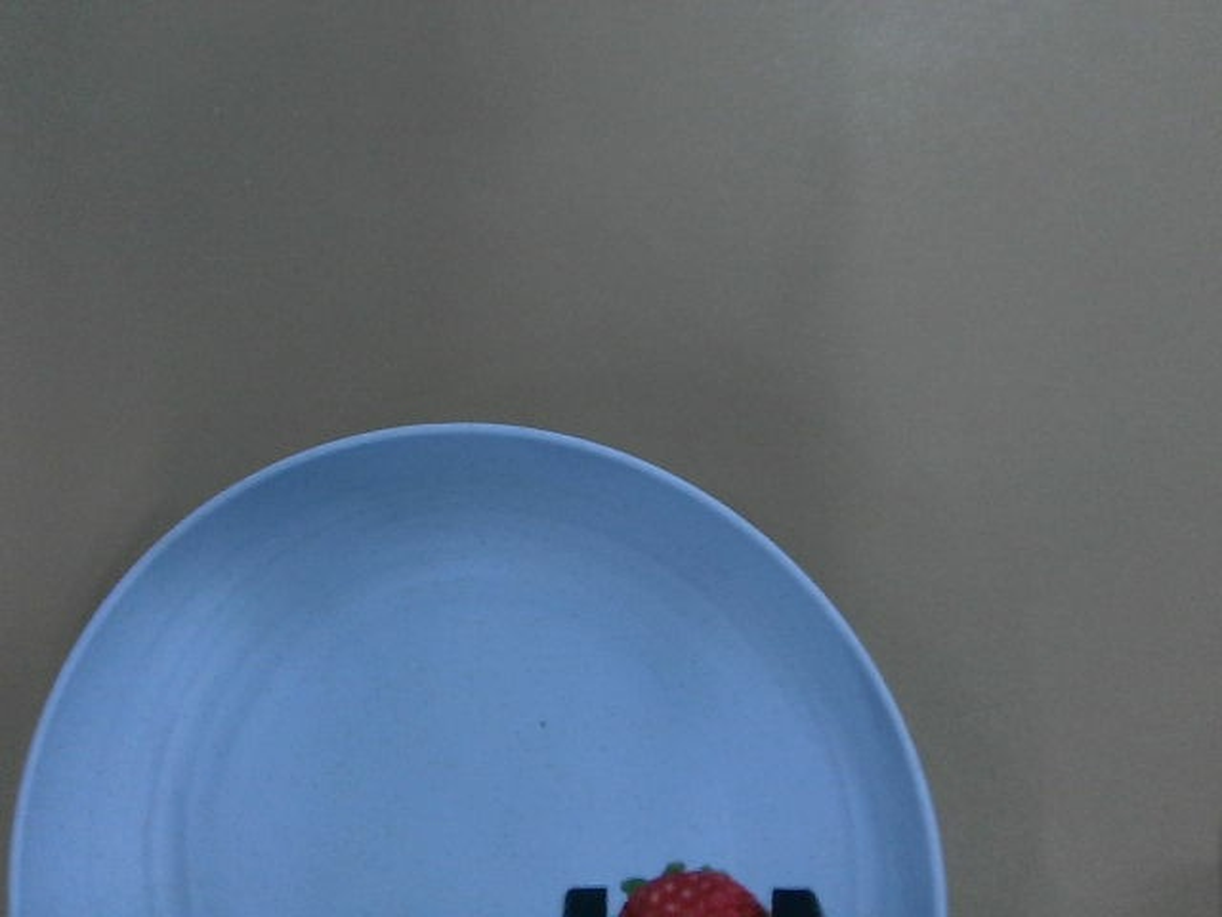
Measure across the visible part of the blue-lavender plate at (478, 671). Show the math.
True size ≈ 19.8 cm
Edge pixels: (63, 670), (875, 670)
Apparent size = 875 - 63 = 812 px
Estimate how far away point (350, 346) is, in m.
0.249
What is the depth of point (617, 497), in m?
0.221
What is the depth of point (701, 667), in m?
0.231
